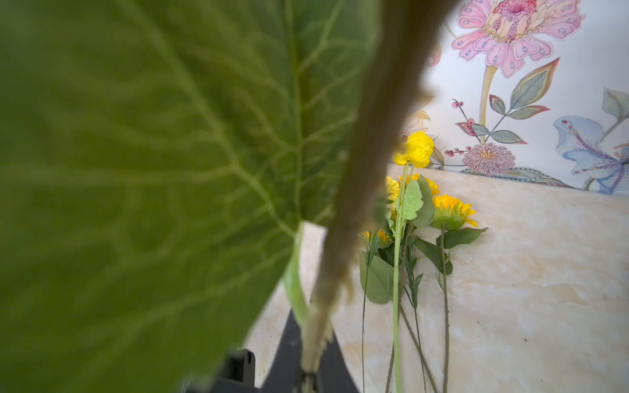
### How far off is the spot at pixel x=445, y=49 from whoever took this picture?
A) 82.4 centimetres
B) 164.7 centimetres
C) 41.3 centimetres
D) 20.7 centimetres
C) 41.3 centimetres

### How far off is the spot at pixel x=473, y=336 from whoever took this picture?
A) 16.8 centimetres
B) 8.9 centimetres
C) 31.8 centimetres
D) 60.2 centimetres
C) 31.8 centimetres

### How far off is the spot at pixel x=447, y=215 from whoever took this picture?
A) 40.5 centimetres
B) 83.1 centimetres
A) 40.5 centimetres

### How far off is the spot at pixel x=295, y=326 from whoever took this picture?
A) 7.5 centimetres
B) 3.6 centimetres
A) 7.5 centimetres

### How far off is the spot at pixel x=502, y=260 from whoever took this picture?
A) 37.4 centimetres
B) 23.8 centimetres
A) 37.4 centimetres

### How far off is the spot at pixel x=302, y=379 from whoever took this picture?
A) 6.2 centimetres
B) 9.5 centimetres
A) 6.2 centimetres

